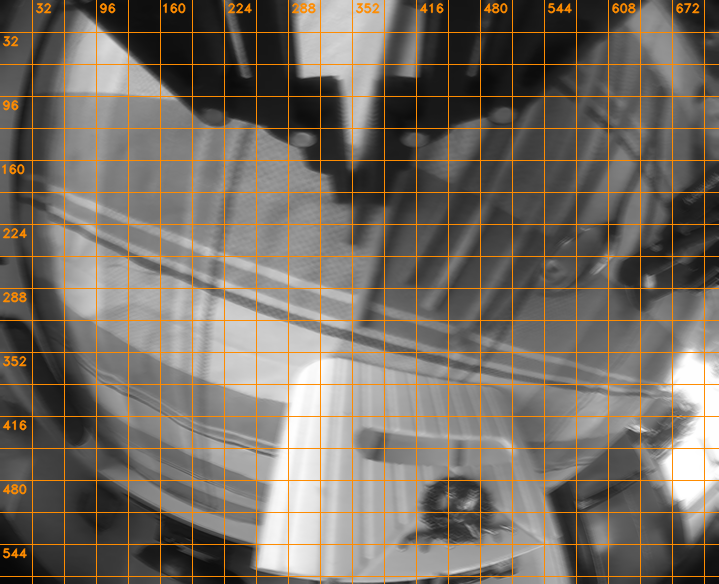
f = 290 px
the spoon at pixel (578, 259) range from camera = 5 inches.
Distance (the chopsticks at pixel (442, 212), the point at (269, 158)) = 3 inches.
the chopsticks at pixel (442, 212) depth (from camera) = 5 inches.
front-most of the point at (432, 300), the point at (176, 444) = The point at (432, 300).
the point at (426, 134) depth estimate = 3 inches.
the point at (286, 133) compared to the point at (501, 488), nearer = The point at (286, 133).
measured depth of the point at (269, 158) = 5 inches.
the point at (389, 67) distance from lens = 4 inches.
